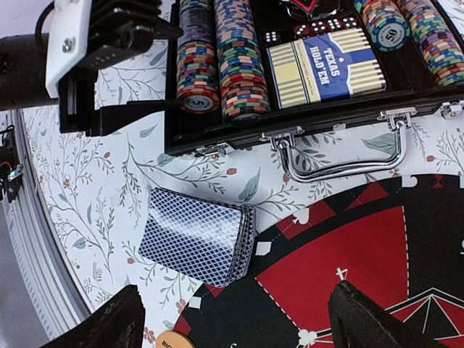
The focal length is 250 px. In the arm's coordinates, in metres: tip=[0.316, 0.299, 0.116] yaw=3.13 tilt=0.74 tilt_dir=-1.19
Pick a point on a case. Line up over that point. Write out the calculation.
Case: pixel (411, 96)
Going straight down, the gripper lands at: (278, 264)
Gap right in the image ≈ 0.117 m
Gap up in the image ≈ 0.115 m
Image right, in the arm's axes = (cos(yaw), sin(yaw)) = (cos(3.13), sin(3.13)) = (-1.000, 0.012)
Image up, in the arm's axes = (-sin(yaw), cos(yaw)) = (-0.012, -1.000)
Move = gap right × image right + gap up × image up = 0.117 × (-1.000, 0.012) + 0.115 × (-0.012, -1.000) = (-0.118, -0.114) m
Goal = tip + move = (0.316, 0.299) + (-0.118, -0.114) = (0.198, 0.185) m
Distance to move = √((-0.118)² + (-0.114)²) = 0.164 m
Lined up to begin with (within 0.02 m)? 0.164 ≥ 0.02, so no
